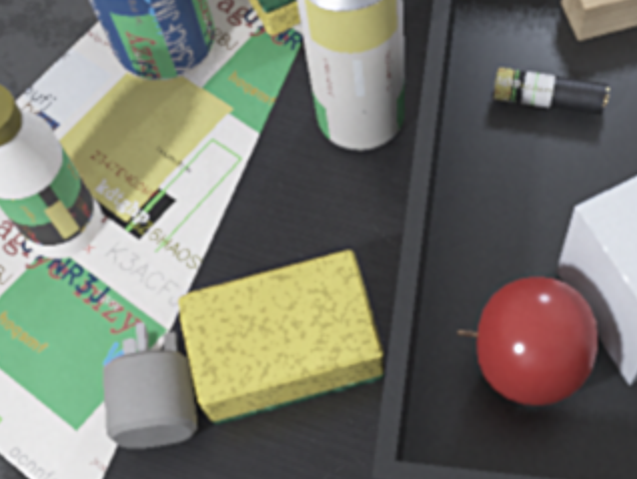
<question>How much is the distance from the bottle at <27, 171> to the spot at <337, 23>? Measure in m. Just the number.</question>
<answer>0.173</answer>
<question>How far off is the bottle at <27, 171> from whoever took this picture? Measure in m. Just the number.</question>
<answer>0.519</answer>
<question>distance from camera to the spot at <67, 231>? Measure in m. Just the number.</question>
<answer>0.573</answer>
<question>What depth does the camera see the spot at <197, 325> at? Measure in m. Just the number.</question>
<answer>0.524</answer>
